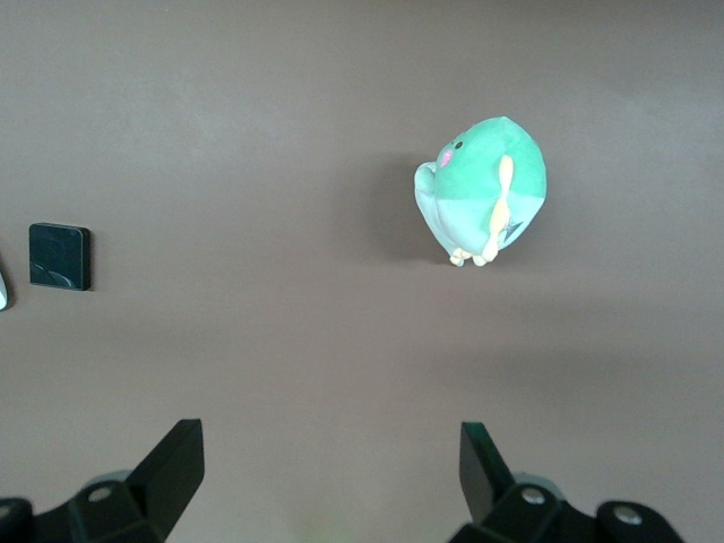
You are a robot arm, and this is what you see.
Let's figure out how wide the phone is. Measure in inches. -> 3.1 inches.
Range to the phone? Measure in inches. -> 22.6 inches.
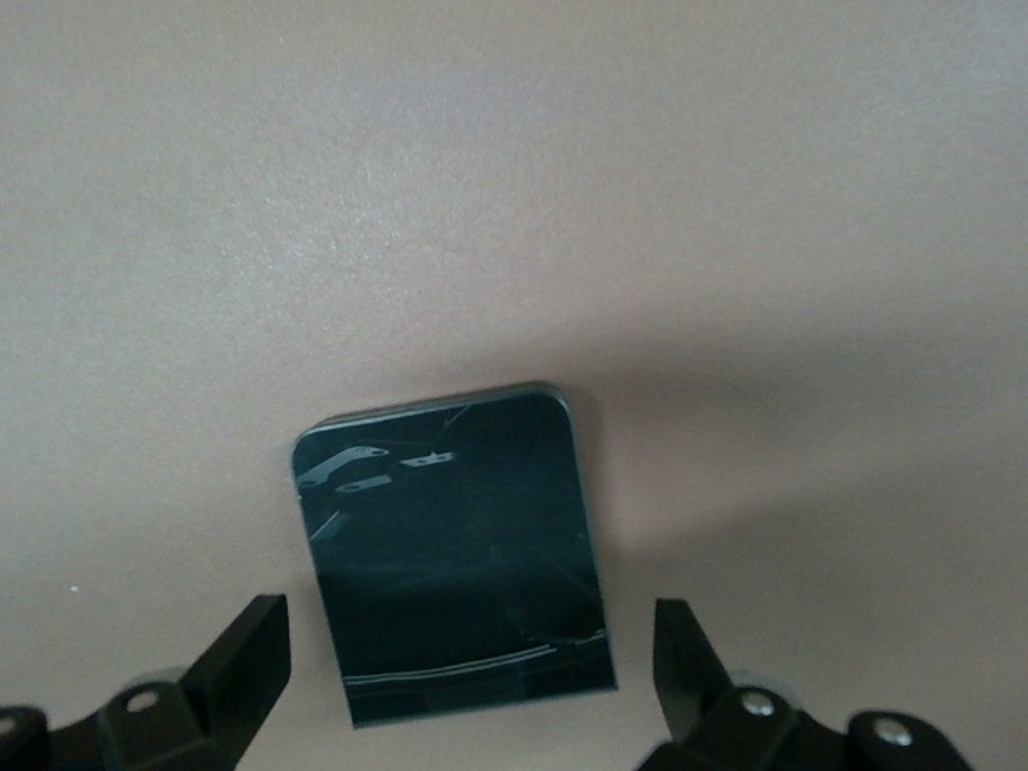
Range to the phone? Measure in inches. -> 6.3 inches.
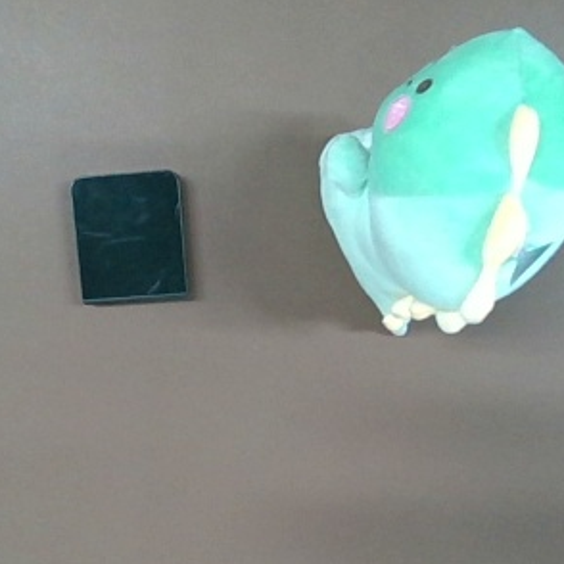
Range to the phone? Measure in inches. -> 19.6 inches.
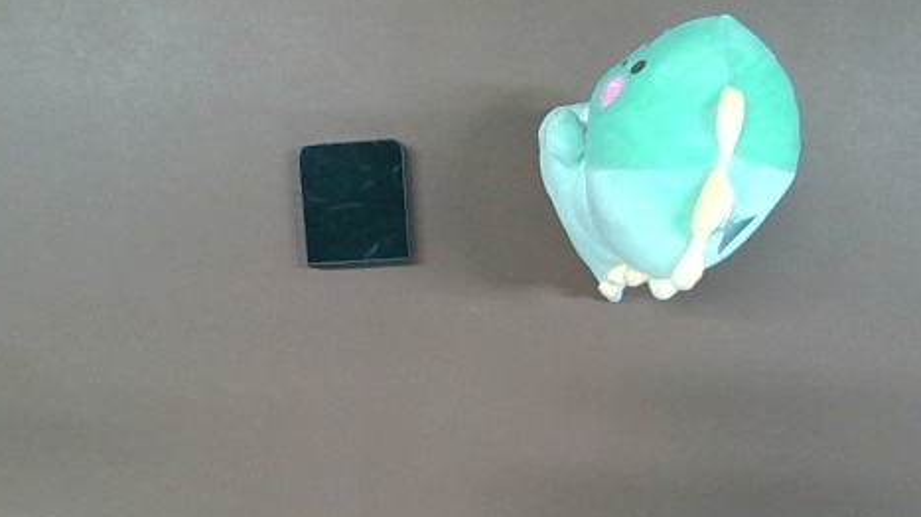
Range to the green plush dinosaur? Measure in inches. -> 13.9 inches.
